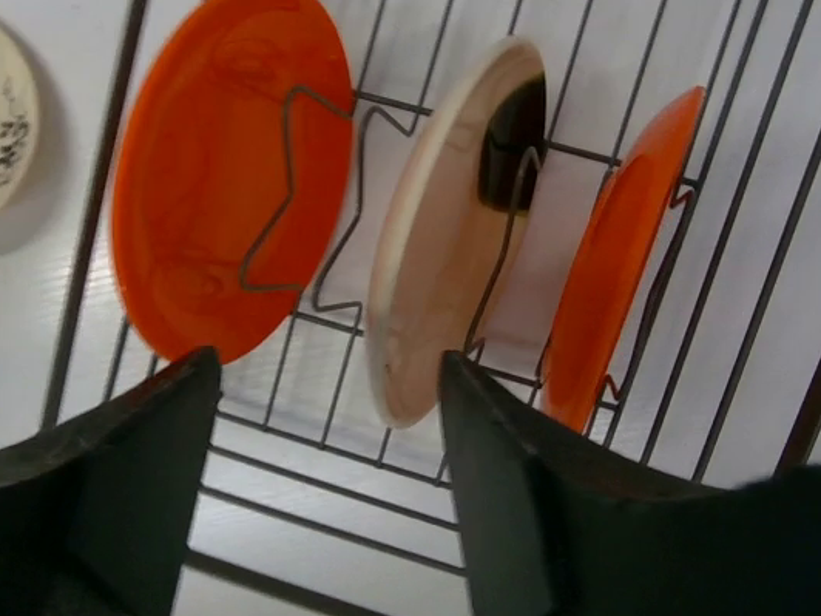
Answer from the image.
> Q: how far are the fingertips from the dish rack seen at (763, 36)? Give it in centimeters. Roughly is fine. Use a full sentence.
The distance from the fingertips to the dish rack seen at (763, 36) is 27cm.
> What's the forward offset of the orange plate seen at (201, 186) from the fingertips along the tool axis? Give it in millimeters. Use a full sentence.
Counting only the direction the gripper points, the orange plate seen at (201, 186) is ahead of the jaw tips by 77mm.
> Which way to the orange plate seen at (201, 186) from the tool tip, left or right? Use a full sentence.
To reach the orange plate seen at (201, 186), the hand has to go left.
